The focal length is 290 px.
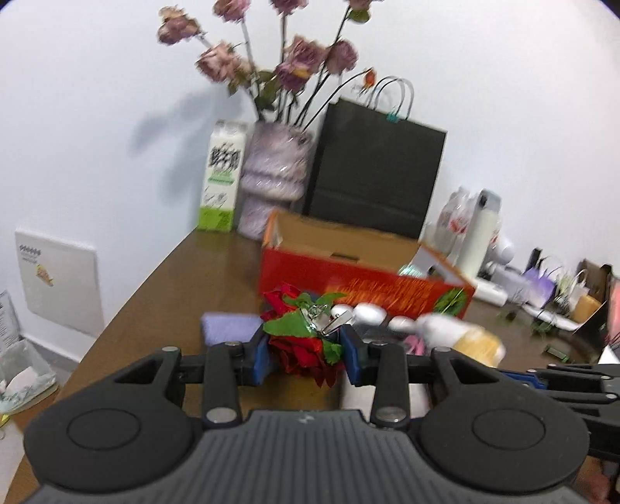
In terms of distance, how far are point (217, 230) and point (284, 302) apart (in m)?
0.48

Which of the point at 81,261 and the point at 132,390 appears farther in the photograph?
the point at 81,261

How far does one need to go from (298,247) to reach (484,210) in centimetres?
43.5

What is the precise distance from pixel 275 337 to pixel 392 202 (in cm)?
52.2

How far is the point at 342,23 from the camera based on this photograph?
14.32 inches

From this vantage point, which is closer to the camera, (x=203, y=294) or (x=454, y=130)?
(x=203, y=294)

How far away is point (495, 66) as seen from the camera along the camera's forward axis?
0.56 m

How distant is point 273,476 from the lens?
0.04 meters

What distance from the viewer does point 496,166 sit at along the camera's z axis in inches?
26.79

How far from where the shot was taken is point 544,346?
397 millimetres

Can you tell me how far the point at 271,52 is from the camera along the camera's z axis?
55.2 cm

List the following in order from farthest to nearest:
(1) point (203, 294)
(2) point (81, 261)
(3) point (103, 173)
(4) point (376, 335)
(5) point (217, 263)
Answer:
(2) point (81, 261) → (3) point (103, 173) → (5) point (217, 263) → (1) point (203, 294) → (4) point (376, 335)

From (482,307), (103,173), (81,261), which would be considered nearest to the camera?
(482,307)

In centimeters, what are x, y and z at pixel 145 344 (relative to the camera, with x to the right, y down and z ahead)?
(-15.5, 8.2, 23.9)

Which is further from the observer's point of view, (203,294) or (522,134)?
(522,134)

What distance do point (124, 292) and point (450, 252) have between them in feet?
2.98

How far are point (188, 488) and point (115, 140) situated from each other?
0.81m

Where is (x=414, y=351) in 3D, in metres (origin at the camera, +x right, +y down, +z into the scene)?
(0.106, 0.091, 0.263)

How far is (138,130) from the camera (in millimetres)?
589

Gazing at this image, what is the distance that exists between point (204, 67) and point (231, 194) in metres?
0.27

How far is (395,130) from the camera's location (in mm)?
546

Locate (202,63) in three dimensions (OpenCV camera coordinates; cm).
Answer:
(-16.9, -31.5, 36.5)

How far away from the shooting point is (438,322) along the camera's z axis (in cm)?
31.2
